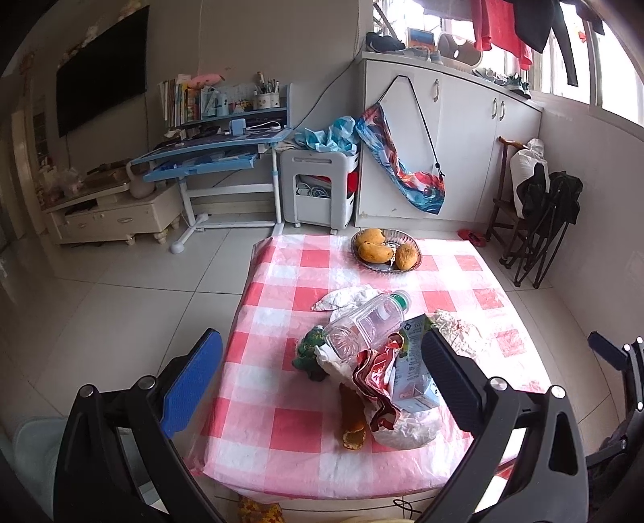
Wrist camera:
Question: depth of the light blue carton
Round it.
Answer: About 0.24 m.

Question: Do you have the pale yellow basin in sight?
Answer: No.

Question: Point to the blue desk, then give the depth in meters.
Answer: x=217, y=153, 0.96 m

Question: I'd like the distance from the camera to pixel x=205, y=353. Round it.
Answer: About 0.09 m.

Question: Do you see a white cart anywhere?
Answer: Yes.

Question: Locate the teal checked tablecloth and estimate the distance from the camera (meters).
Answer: Teal checked tablecloth not visible.

